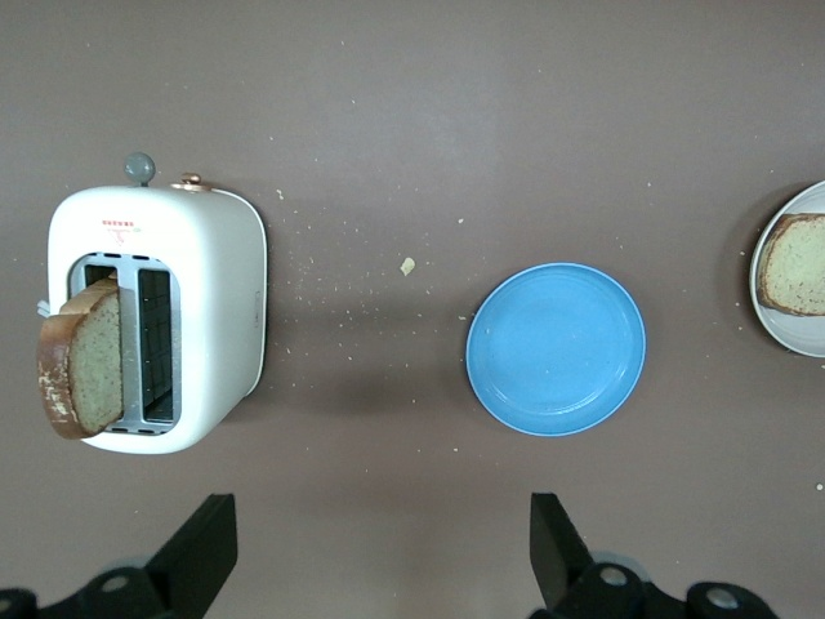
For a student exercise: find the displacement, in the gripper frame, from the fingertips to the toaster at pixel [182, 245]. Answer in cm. left 17.2 cm, up 9.6 cm and forward 23.0 cm
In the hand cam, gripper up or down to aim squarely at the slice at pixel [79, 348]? up
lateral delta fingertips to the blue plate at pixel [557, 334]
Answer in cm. right 16.8 cm
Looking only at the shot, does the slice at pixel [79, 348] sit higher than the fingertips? yes
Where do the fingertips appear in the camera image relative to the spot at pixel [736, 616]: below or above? above
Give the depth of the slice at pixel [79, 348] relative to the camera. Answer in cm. 34.8 cm
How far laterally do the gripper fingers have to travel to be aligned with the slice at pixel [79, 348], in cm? left 22.8 cm
